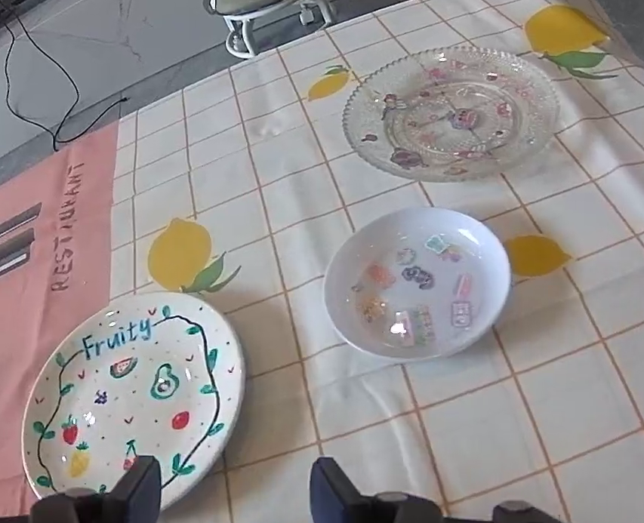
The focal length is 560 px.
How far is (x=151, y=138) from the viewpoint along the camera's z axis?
0.462 meters

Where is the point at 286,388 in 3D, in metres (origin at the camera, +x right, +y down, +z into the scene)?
(-0.017, 0.062, 0.274)

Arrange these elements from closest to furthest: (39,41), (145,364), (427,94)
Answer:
(145,364) < (427,94) < (39,41)

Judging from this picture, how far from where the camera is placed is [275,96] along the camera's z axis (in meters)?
0.440

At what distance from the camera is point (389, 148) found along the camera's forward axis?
0.354 metres

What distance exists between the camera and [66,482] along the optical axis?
0.262 meters

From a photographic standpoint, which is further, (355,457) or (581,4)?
(581,4)

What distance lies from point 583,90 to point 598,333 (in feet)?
0.625

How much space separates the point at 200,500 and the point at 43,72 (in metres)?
1.422

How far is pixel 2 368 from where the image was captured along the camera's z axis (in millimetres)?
344

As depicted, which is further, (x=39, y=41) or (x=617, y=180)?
(x=39, y=41)

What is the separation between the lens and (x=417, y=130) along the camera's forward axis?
0.361 m

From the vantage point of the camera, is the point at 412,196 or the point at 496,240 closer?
the point at 496,240

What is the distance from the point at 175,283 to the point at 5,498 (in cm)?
17.0

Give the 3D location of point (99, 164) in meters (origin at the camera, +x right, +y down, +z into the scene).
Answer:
(-0.191, -0.089, 0.464)

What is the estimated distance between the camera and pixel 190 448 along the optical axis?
25.8cm

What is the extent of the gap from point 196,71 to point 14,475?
1247 mm

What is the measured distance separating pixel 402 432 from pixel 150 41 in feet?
4.504

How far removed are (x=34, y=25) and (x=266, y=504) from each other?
142.3 centimetres

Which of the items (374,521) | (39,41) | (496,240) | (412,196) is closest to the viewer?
(374,521)

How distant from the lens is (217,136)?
0.429m

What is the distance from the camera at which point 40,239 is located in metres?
0.419

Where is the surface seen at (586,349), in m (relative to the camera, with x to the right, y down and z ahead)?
(0.124, 0.037, 0.242)
